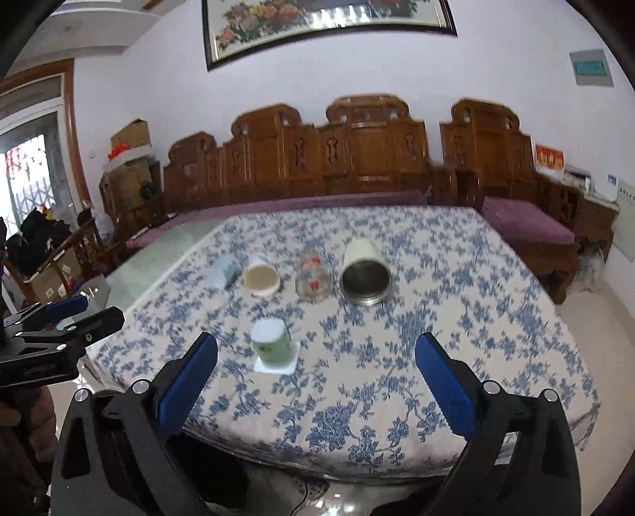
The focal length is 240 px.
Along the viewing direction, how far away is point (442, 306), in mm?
388 mm
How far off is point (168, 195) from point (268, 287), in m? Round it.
1.98 m
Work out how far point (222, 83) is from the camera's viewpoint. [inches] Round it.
54 in
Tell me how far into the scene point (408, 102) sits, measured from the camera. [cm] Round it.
120 cm
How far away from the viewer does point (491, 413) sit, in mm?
52 mm
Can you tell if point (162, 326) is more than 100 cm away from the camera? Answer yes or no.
No
